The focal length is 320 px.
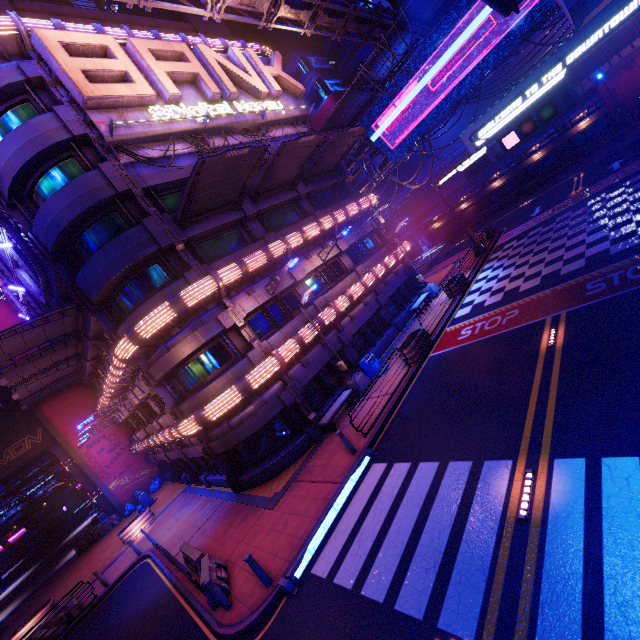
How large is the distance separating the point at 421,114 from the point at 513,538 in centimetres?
2784

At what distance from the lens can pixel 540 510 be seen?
6.27 m

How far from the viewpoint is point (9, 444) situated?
90.9ft

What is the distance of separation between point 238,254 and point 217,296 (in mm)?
3099

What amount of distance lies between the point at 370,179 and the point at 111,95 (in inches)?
851

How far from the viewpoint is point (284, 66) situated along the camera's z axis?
5672 cm

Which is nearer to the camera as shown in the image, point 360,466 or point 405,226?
point 360,466

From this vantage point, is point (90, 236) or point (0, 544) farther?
point (0, 544)

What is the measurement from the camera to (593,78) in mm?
34188

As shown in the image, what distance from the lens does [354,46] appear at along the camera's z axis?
55906mm

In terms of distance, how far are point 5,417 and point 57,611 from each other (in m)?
20.0

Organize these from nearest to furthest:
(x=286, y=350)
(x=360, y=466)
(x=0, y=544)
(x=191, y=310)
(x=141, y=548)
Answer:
1. (x=360, y=466)
2. (x=191, y=310)
3. (x=286, y=350)
4. (x=141, y=548)
5. (x=0, y=544)

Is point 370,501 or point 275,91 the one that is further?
point 275,91

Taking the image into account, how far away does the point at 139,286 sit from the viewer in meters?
15.0

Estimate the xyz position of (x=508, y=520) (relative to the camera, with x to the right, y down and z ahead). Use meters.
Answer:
(3.83, 4.08, 6.51)

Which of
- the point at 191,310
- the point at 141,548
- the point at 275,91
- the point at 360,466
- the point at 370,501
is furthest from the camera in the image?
the point at 275,91

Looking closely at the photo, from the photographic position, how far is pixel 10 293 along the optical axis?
25.6 metres

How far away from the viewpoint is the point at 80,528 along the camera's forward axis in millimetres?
39531

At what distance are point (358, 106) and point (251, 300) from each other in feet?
64.8

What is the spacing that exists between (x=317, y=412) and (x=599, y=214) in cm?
1896

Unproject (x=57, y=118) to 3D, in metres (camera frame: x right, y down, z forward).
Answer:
(-11.53, -8.85, 14.05)

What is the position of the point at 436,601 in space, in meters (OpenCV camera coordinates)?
(2.21, 5.34, 6.07)

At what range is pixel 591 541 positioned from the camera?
532 centimetres
